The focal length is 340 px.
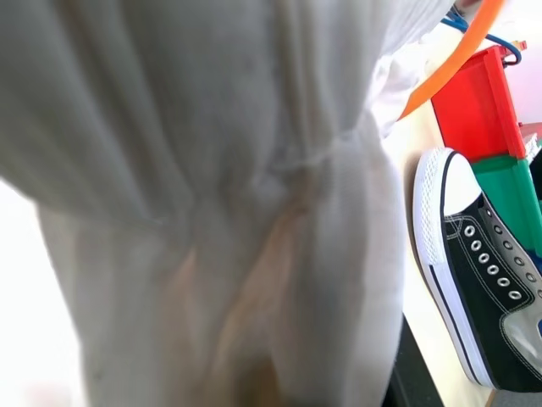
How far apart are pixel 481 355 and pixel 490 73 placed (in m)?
0.29

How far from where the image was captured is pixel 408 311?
0.30 meters

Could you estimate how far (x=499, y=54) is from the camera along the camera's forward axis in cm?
33.0

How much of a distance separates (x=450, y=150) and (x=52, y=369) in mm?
337

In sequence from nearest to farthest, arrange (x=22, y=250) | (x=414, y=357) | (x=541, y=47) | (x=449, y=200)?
1. (x=414, y=357)
2. (x=22, y=250)
3. (x=449, y=200)
4. (x=541, y=47)

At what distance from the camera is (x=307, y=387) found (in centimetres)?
8.1

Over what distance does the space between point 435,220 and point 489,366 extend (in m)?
0.18

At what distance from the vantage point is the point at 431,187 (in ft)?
0.99

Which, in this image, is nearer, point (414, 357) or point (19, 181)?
point (414, 357)

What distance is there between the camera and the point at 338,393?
78 millimetres

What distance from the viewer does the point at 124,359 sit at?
14.8cm

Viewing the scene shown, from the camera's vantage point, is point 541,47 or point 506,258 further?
point 541,47

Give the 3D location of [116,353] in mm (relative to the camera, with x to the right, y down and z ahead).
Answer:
(-68, 67, 147)

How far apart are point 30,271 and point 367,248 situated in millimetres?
127

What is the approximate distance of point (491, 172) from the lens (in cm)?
36.8

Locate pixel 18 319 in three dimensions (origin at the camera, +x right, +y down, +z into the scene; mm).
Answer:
(-95, 44, 124)

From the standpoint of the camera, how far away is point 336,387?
7.9cm

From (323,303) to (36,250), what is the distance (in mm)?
123

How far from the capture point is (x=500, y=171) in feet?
1.19

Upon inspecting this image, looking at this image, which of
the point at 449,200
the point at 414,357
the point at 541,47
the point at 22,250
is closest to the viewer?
the point at 414,357

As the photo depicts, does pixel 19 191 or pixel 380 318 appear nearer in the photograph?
pixel 380 318

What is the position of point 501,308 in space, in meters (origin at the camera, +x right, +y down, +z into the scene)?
(0.232, 0.105, 0.325)

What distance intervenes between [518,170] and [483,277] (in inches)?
4.88
